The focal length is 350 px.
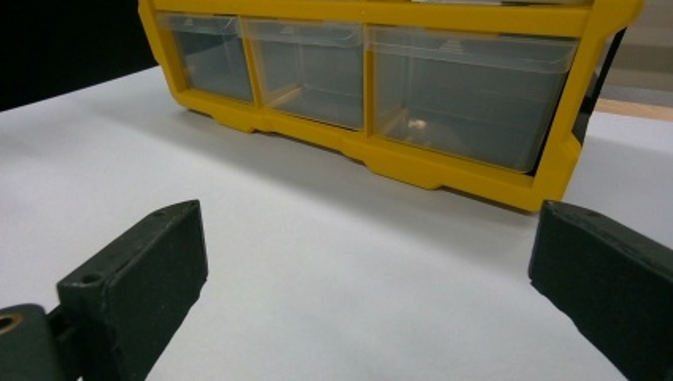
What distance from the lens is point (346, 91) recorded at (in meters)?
0.26

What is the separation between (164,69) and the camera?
1.225 feet

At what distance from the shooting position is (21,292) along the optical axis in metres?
0.20

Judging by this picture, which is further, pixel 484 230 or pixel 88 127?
pixel 88 127

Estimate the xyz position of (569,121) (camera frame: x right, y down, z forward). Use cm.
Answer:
(12.2, -3.6, 17.9)

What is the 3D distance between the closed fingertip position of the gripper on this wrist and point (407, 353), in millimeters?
81

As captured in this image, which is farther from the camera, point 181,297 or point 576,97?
point 576,97

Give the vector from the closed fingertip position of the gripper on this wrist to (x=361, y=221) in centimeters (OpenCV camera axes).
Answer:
(0.8, 1.4, 11.5)

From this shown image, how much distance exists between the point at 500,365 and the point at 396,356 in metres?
0.04

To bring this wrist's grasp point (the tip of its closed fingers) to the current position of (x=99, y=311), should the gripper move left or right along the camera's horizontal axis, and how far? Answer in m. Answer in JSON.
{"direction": "left", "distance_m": 0.047}

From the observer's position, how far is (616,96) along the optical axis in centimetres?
115.8

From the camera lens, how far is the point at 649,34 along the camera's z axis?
1033 millimetres

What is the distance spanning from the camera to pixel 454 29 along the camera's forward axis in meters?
0.19

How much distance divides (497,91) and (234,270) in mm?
184

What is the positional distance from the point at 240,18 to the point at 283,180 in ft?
0.44

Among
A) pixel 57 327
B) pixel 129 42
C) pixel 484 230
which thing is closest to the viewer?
pixel 57 327

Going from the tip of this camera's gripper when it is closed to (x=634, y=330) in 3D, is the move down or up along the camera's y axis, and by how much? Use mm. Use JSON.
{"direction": "down", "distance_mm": 21}

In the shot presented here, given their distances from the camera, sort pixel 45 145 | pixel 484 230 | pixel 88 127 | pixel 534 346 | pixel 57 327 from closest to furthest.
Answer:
pixel 57 327 → pixel 534 346 → pixel 484 230 → pixel 45 145 → pixel 88 127

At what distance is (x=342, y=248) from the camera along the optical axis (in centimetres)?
20.8

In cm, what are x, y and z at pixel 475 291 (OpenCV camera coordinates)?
(7.2, 5.2, 17.7)

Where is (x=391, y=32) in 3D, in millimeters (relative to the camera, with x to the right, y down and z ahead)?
(34, -96, 210)

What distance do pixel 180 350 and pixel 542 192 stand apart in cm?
21.1

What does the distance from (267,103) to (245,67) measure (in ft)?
0.12

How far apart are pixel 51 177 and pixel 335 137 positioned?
250mm

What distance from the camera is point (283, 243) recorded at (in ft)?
0.70

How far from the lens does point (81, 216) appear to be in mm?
249

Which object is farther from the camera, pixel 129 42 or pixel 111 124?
pixel 129 42
